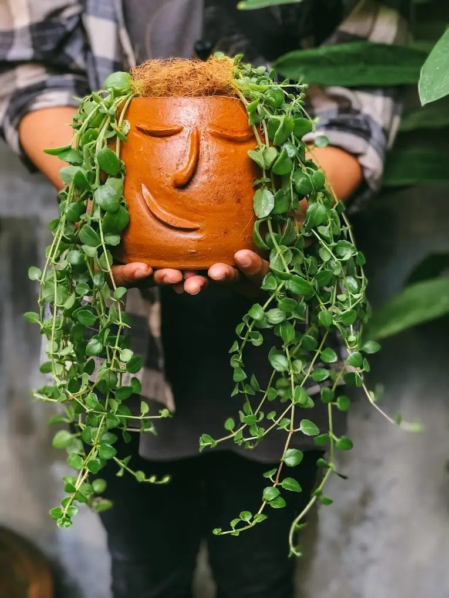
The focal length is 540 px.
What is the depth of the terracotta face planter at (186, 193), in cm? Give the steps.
Edges: (186, 97), (186, 269)
Real size ~ 15.3 cm
Size in pixels = 269 - 97 = 172 px
Depth = focal length * real size / size in pixels = 540 * 15.3 / 172 = 48.0 cm
